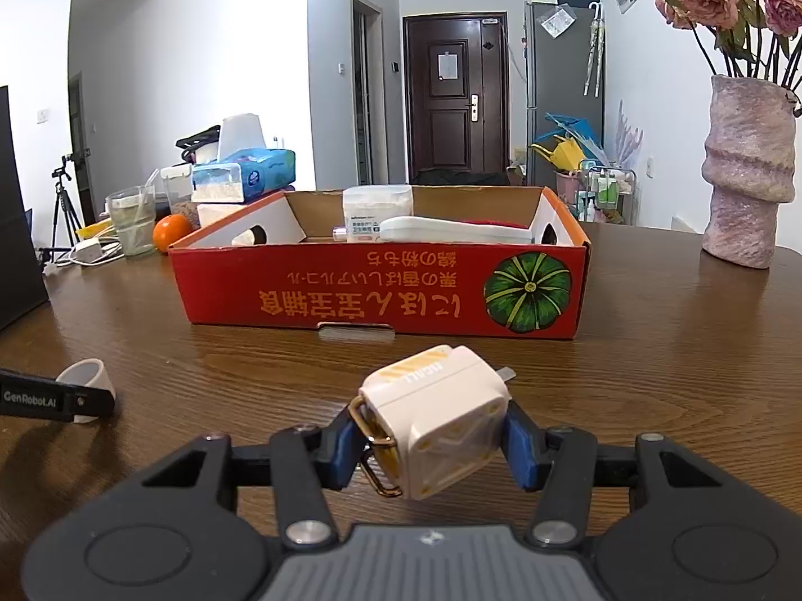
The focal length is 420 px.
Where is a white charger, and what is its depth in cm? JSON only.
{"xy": [435, 420], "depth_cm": 11.0}
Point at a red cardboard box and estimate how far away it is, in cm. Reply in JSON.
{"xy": [376, 293], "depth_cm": 29.0}
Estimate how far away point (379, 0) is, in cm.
338.9
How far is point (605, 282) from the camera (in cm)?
38.5
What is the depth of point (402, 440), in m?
0.11
